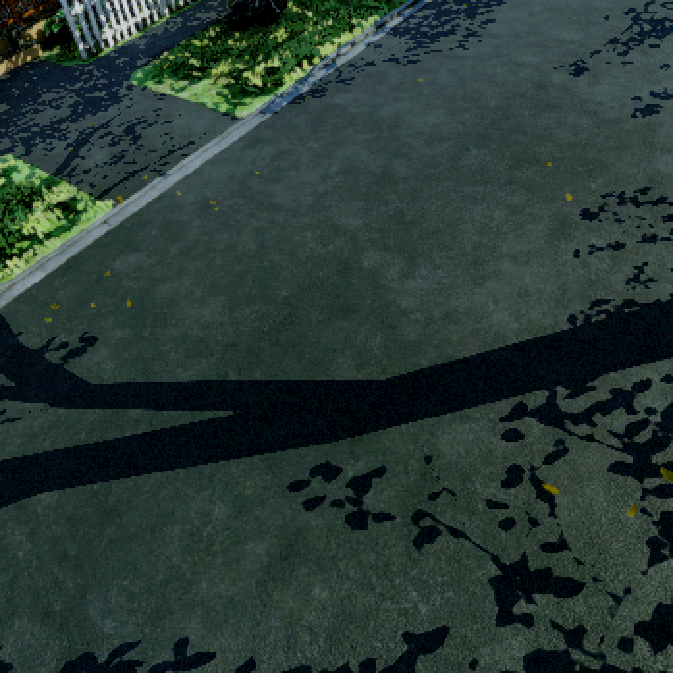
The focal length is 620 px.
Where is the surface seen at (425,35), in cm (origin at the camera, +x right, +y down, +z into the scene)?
(124, -445, 926)

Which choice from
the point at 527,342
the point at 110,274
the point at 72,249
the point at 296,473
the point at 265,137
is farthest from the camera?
the point at 265,137

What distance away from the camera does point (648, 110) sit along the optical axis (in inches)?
280

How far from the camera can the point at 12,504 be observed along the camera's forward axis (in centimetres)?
436

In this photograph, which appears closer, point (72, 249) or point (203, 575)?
point (203, 575)

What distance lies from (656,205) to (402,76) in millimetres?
3891

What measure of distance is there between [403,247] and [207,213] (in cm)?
227

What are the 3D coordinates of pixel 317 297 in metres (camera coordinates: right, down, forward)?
(-0.21, -0.36, 5.61)

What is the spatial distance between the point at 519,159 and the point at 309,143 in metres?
2.39

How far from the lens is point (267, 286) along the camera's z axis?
579 cm

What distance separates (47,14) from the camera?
35.8 feet

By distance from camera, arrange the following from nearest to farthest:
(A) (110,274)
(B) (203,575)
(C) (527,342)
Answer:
1. (B) (203,575)
2. (C) (527,342)
3. (A) (110,274)

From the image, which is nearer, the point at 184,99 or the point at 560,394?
the point at 560,394

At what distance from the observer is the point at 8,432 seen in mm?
4830

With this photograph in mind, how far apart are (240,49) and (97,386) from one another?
270 inches

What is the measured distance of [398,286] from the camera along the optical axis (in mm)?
5608

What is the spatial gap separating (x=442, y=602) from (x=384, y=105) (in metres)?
6.13

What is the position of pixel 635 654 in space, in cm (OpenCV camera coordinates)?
(149, 163, 356)

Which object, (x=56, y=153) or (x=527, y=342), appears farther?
(x=56, y=153)

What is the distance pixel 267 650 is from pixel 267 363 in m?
2.19

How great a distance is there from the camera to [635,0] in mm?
9077

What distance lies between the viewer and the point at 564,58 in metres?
8.18

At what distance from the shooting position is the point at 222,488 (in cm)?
434
